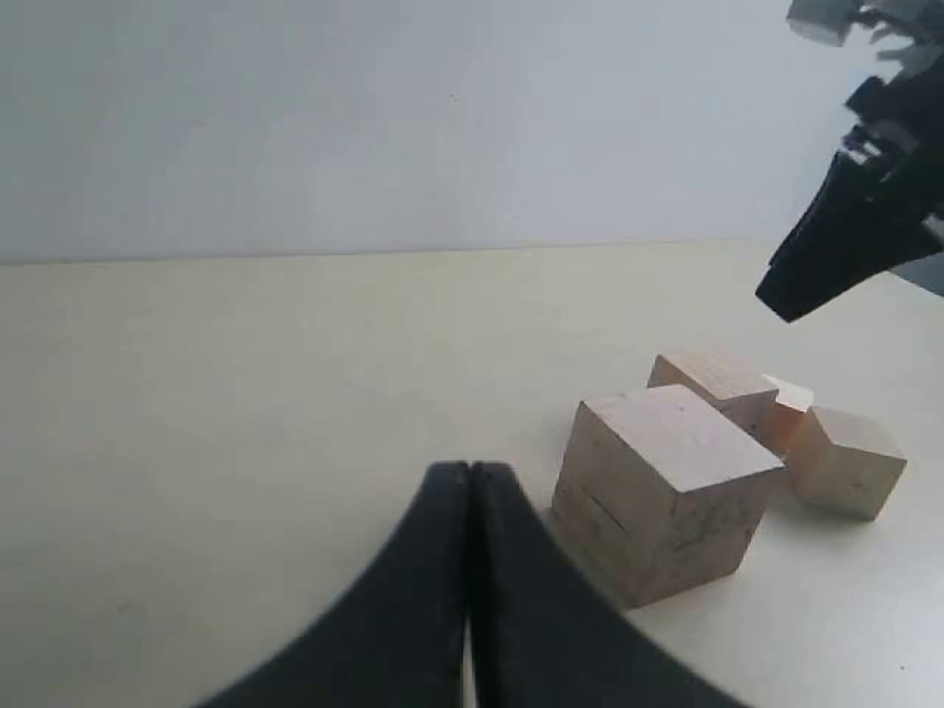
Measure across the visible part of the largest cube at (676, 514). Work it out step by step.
Actual size ≈ 12.0 cm
Edges: (570, 432), (740, 563)
Size in the image = √((740 − 570)² + (563 − 432)²) = 215 px
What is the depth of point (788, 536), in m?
0.451
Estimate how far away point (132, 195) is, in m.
0.643
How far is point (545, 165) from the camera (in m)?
0.822
